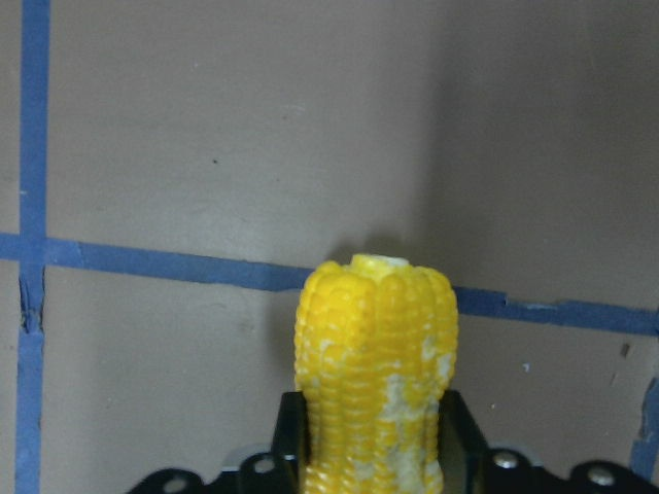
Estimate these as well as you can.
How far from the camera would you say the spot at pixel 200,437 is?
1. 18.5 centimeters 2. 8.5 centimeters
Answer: 1
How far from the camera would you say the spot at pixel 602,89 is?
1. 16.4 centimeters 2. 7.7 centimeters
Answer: 1
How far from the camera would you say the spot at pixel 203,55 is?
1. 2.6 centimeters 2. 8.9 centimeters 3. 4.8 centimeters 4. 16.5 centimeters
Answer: 4
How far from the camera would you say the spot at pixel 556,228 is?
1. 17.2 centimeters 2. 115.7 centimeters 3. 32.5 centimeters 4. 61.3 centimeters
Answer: 1
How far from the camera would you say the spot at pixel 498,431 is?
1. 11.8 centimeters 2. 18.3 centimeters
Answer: 2
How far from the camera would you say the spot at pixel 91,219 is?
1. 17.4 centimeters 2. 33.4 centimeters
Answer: 1
